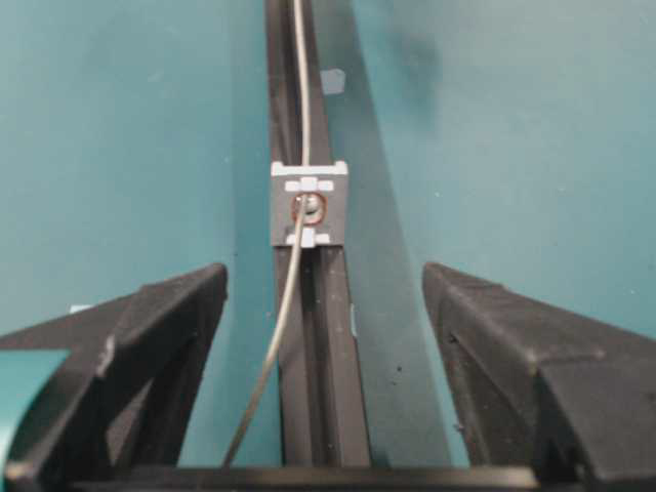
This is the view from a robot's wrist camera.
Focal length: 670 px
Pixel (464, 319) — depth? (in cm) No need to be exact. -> 12 cm.
